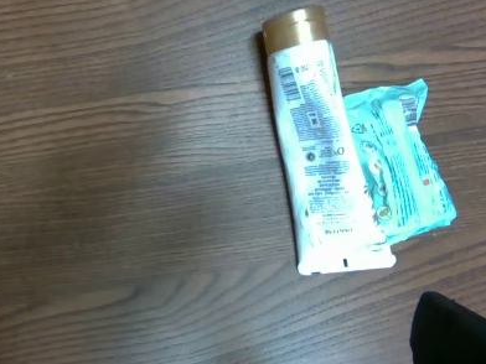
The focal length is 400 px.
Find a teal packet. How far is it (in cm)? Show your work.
Pixel: (407, 188)
Edges: (383, 86), (420, 233)
Apparent span = √((420 − 383)² + (233 − 86)²) = 152 px
Real span ≈ 12.3 cm
Depth = focal length × real span / apparent span = 400 × 12.3 / 152 = 32.4 cm
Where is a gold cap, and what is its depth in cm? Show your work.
Pixel: (296, 27)
Edges: (265, 37), (325, 19)
Apparent span = √((325 − 265)² + (37 − 19)²) = 63 px
Real span ≈ 4.6 cm
Depth = focal length × real span / apparent span = 400 × 4.6 / 63 = 29.2 cm
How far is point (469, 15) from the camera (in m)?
0.339
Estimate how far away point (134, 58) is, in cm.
33.4
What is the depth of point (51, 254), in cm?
34.6
